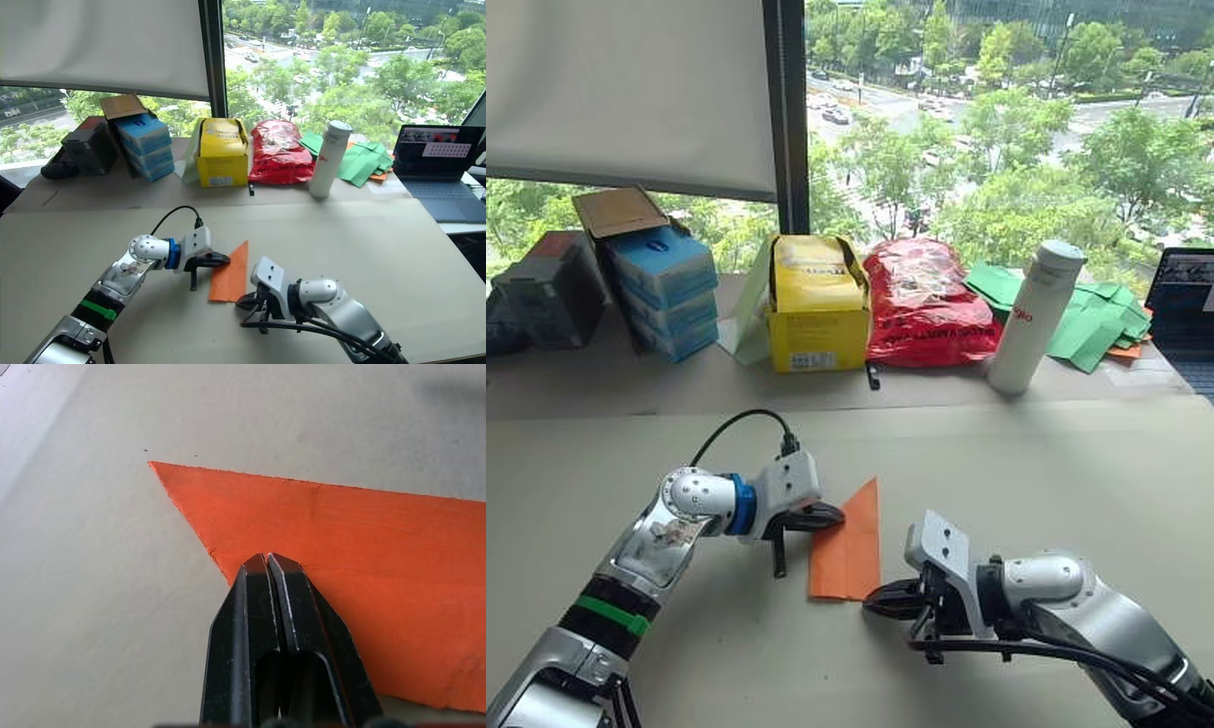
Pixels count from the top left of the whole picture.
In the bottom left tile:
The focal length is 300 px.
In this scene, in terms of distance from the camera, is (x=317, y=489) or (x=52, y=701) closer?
(x=52, y=701)

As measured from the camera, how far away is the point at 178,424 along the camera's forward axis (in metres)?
0.142

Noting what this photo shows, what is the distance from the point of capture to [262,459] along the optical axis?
126mm

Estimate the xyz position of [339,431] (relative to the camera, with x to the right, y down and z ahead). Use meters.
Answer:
(0.042, -0.050, 0.129)

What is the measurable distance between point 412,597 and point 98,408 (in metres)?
0.168

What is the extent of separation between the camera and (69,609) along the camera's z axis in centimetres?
10.6

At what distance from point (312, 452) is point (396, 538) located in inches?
1.93

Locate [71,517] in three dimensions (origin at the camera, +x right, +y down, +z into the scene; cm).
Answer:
(-7.2, -1.2, 12.5)

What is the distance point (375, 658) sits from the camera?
0.280 ft

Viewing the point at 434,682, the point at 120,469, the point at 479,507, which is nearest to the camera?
the point at 434,682

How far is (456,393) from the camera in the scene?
131 mm

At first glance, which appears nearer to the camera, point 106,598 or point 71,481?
point 106,598

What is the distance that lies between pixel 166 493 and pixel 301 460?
5.7 cm

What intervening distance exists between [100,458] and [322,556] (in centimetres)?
10.9

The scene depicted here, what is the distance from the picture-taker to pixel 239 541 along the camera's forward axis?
11.0 centimetres

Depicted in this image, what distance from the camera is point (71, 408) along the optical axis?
15.7 cm

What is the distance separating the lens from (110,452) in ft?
0.457
